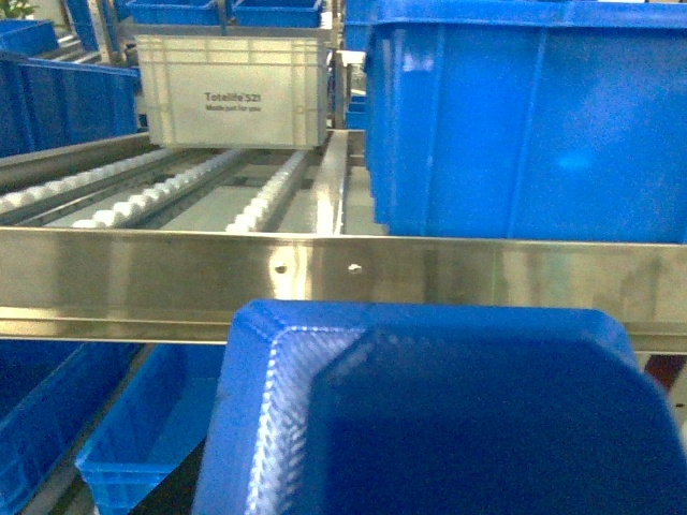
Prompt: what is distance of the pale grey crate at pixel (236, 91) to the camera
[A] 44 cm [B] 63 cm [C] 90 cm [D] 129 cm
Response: C

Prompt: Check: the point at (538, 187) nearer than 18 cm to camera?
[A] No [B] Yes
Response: A

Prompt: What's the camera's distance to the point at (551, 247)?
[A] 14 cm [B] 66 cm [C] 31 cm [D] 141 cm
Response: C

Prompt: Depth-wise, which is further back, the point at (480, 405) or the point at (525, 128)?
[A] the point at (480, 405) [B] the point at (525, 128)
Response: B

